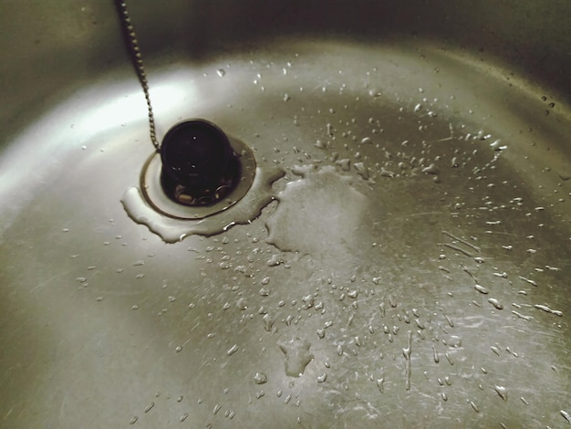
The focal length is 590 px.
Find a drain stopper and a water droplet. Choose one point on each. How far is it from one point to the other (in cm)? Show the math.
Drain stopper: pixel (198, 163), depth ≈ 32.5 cm
Water droplet: pixel (295, 355), depth ≈ 28.0 cm
Offset in the image plane ≈ 10.9 cm
Depth offset = 32.5 - 28.0 = 4.5 cm
Total distance = √(offset in the image plane² + depth offset²) = √(10.9² + 4.5²) = 11.8 cm
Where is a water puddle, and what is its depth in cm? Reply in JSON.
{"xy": [205, 224], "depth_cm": 32.4}
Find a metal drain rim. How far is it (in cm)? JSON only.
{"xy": [189, 211], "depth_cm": 32.7}
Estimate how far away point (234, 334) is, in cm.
28.6
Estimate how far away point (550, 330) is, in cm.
28.5
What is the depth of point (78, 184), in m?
0.338
